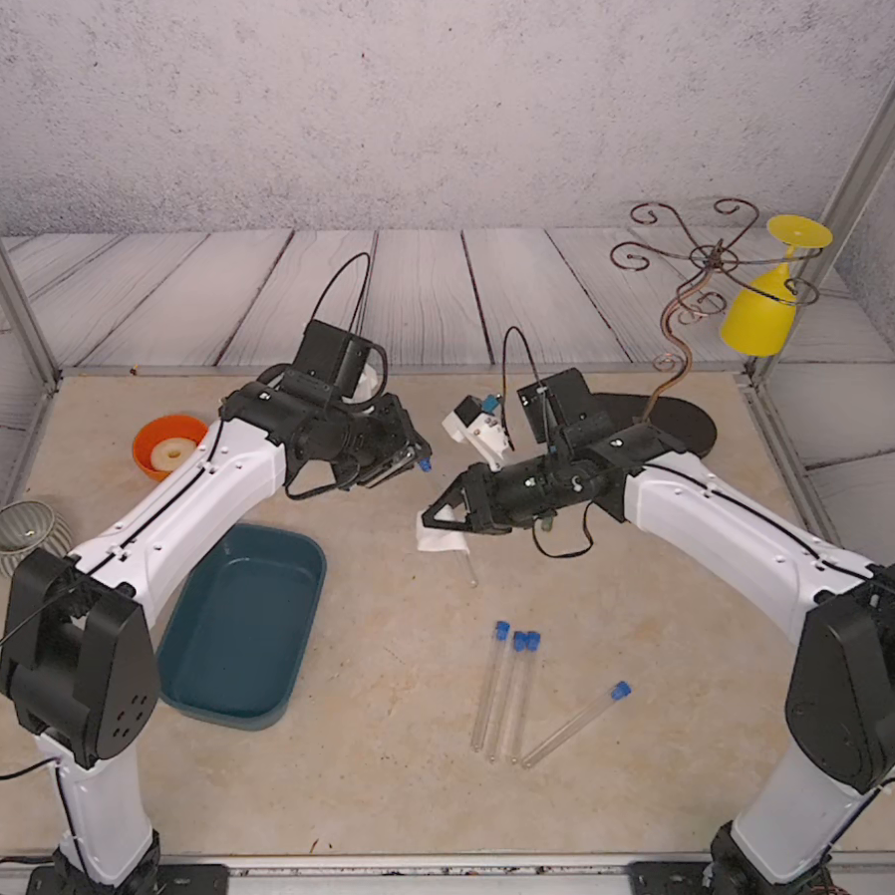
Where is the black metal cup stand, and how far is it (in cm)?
(711, 266), 92.0 cm
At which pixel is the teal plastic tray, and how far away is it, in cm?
(237, 635), 94.0 cm
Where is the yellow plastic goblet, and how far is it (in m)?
(757, 319), 0.988 m
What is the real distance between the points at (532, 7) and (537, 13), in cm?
0.9
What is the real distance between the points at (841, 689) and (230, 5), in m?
0.874
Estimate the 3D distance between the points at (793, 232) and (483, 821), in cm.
78.2
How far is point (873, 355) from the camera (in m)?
1.002
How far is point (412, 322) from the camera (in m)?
1.207
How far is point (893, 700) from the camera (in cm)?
46.8
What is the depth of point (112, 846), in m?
0.609
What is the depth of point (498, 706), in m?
0.878
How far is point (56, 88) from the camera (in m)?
0.924
